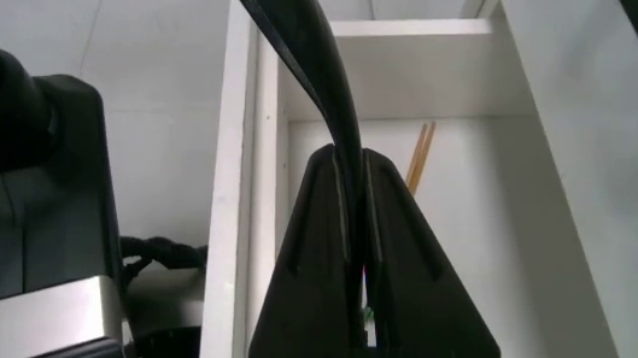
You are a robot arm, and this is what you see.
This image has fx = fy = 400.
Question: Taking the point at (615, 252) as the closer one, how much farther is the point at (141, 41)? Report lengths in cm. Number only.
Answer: 82.8

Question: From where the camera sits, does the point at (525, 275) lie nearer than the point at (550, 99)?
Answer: No.

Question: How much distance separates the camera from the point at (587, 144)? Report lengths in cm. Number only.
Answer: 23.8

